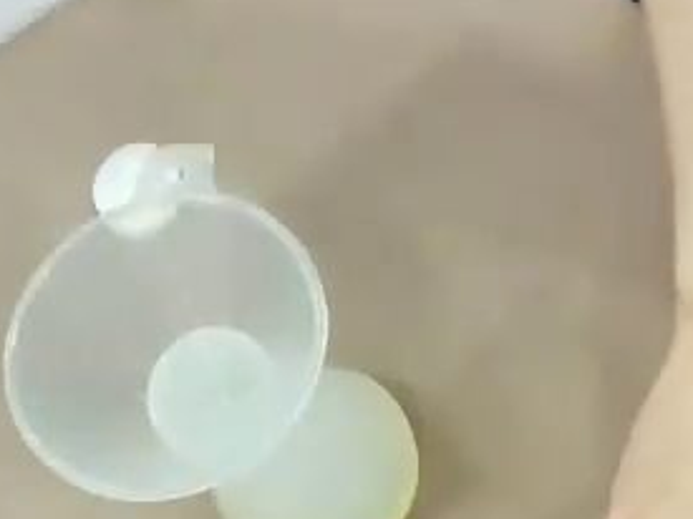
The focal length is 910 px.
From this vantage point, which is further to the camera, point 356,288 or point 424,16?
point 424,16

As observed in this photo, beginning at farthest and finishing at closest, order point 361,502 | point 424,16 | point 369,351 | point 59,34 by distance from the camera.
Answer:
point 59,34, point 424,16, point 369,351, point 361,502

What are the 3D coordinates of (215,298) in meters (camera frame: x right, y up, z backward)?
(-0.044, -0.013, -0.304)

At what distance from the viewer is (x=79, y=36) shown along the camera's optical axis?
60.6cm

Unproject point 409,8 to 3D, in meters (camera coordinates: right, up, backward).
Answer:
(0.042, 0.155, -0.553)

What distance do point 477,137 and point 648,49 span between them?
0.389 feet

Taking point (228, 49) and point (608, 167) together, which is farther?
point (228, 49)

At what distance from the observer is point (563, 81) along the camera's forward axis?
1.681ft

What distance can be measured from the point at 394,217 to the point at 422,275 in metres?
0.04

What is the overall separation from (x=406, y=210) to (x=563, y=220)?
0.279ft

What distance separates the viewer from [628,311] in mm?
457

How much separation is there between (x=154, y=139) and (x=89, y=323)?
285 millimetres

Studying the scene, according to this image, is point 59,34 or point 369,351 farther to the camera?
point 59,34

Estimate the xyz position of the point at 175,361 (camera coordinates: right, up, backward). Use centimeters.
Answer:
(-5.9, -3.5, -31.2)

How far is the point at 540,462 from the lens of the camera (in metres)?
0.44

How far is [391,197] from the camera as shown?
0.51 meters

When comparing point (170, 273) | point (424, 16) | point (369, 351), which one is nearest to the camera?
point (170, 273)

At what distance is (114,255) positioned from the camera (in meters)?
0.29

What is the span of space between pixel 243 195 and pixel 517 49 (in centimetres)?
18.3

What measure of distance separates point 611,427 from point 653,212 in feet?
0.39

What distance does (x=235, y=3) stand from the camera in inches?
23.02

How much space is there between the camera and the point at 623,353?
1.473ft

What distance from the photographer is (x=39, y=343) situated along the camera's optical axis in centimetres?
27.4
